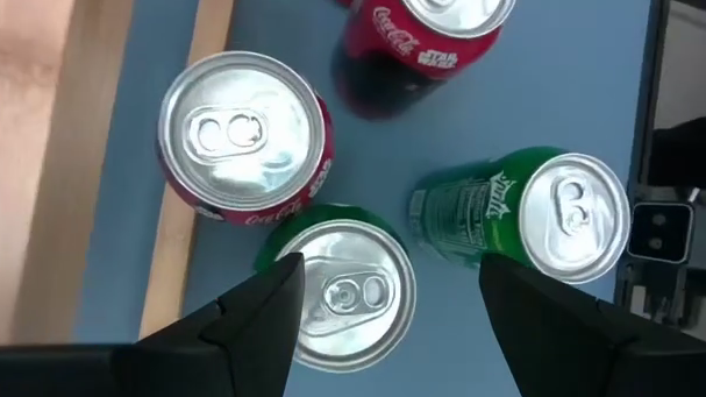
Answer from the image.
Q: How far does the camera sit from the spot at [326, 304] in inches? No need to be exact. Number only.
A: 5
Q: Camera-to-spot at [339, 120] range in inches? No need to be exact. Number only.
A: 10
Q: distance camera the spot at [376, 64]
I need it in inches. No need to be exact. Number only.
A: 7
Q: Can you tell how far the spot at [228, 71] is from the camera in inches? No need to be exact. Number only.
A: 5
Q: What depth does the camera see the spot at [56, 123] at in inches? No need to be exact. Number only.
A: 3
